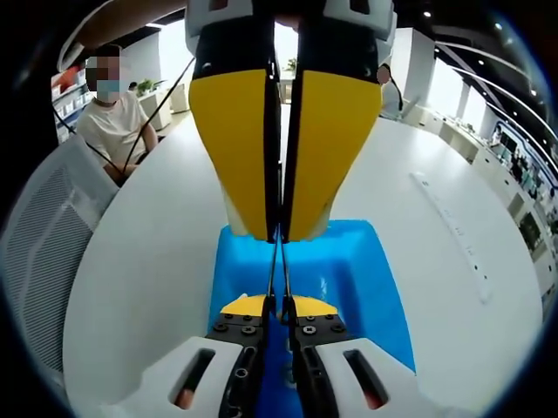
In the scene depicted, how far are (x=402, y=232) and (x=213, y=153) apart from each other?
0.239 metres

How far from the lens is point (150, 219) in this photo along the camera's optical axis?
0.658 ft

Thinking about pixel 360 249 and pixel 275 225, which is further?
pixel 360 249

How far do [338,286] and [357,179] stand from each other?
0.187m

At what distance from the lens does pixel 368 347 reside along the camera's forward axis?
0.051m

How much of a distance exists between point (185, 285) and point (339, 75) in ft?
0.605

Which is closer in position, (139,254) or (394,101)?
(139,254)

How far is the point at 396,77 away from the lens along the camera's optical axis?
2399mm

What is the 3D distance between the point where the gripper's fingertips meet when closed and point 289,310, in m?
0.031

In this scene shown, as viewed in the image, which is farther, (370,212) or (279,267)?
(370,212)

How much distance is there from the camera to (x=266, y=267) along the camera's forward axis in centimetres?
16.3

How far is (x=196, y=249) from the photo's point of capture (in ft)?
0.579

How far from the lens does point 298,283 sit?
0.508ft

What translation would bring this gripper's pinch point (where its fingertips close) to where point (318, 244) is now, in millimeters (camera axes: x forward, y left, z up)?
(26, -27, 36)

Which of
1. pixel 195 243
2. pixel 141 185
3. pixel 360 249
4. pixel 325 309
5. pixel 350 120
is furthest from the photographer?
pixel 141 185

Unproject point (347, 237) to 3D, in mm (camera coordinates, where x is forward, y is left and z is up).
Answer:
(148, -56, -20)

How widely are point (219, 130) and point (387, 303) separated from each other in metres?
0.138

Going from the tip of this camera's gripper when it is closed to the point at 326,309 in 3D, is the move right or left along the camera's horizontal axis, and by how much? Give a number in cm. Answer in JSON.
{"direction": "right", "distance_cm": 2.0}

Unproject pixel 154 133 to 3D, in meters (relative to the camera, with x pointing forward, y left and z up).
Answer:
(0.759, 0.684, 0.431)

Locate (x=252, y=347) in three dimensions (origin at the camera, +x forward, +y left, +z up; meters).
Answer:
(0.056, 0.011, -0.051)

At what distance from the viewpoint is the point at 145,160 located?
12.26 inches

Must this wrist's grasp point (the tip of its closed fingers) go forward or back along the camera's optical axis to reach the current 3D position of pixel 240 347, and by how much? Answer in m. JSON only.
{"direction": "back", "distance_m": 0.072}

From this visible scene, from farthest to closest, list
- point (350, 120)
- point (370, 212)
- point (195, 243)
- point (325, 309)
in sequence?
point (370, 212) → point (195, 243) → point (325, 309) → point (350, 120)

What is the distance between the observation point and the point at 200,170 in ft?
0.915

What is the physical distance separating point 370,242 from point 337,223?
0.032 m

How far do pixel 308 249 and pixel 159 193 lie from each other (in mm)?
231

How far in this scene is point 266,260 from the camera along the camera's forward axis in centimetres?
16.2
